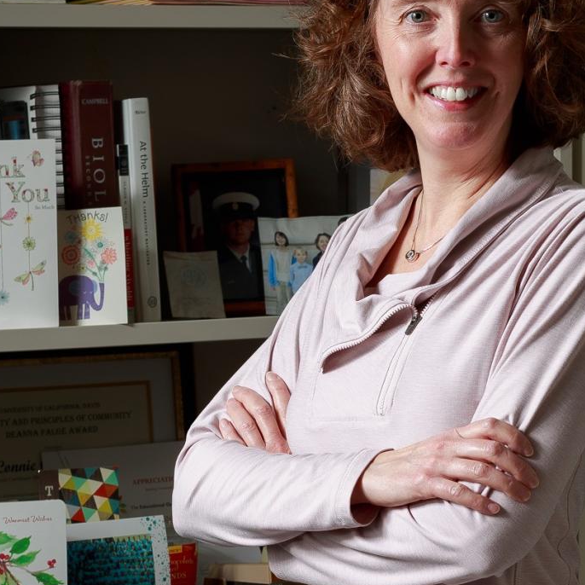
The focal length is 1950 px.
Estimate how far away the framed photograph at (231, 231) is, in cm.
279.5
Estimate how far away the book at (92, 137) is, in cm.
257.6
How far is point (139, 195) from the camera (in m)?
2.604
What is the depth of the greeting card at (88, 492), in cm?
262.9
